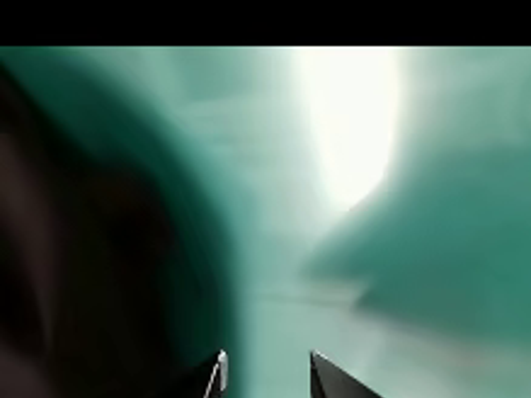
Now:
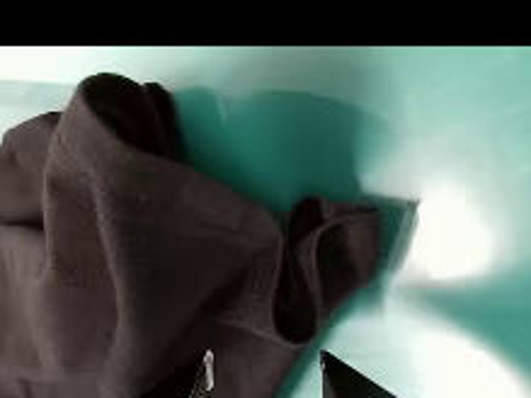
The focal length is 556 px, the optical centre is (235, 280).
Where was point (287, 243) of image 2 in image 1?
out of view
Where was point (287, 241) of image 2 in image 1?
out of view
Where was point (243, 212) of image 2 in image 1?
out of view
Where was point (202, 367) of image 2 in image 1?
on the gripper
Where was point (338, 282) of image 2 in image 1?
out of view
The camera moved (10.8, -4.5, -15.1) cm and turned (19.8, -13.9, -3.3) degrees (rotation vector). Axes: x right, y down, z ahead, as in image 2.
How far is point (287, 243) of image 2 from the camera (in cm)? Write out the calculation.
In image 1: out of view, so can't triangulate
Depth by eye ~ 21.1 cm
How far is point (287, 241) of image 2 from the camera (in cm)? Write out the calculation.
In image 1: out of view, so can't triangulate
Depth by eye ~ 21.1 cm
